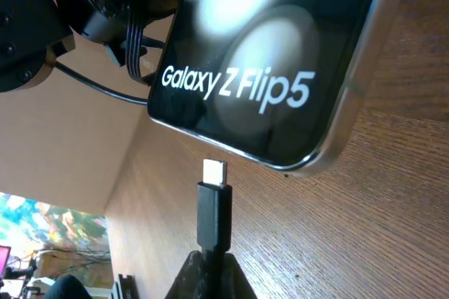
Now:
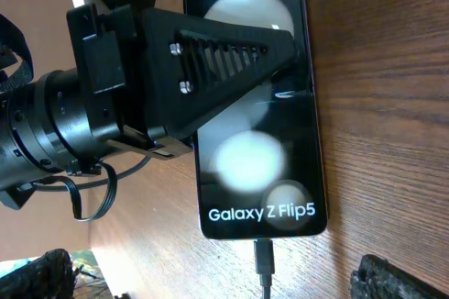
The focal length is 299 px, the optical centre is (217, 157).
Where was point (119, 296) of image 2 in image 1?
[124, 276]
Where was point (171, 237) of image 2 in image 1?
hidden
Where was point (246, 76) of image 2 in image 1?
out of view
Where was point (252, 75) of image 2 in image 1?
out of view
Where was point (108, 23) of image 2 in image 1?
out of view
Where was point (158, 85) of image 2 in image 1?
out of view
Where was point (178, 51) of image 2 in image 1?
out of view
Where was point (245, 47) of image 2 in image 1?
out of view
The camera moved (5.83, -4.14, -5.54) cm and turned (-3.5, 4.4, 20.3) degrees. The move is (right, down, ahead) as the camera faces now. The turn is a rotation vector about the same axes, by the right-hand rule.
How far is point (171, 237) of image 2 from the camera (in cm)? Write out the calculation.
Match in image 1: hidden, so can't triangulate
Depth ≈ 34.2 cm
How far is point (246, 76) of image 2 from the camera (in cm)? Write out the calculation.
Match in image 1: out of view, so can't triangulate
Depth ≈ 16.0 cm
